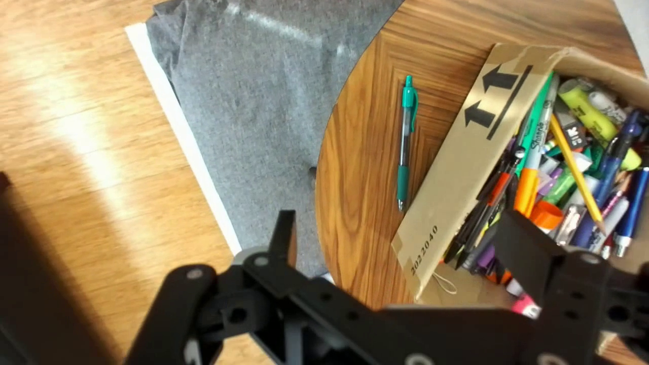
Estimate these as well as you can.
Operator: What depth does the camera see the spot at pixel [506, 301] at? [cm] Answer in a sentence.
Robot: Looking through the camera, the spot at pixel [506, 301] is about 40.0 cm away.
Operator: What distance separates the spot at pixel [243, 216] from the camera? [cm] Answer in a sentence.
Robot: The spot at pixel [243, 216] appears at a camera distance of 97.0 cm.
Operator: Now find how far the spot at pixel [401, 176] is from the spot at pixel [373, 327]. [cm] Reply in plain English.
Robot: Straight-line distance, the spot at pixel [373, 327] to the spot at pixel [401, 176]: 32.6 cm.
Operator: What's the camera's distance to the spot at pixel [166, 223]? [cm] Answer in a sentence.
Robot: The camera sees the spot at pixel [166, 223] at a depth of 149.4 cm.
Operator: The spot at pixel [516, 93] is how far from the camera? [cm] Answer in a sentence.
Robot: From the lens, the spot at pixel [516, 93] is about 27.9 cm away.
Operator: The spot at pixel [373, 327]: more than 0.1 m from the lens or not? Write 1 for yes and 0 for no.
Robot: 0
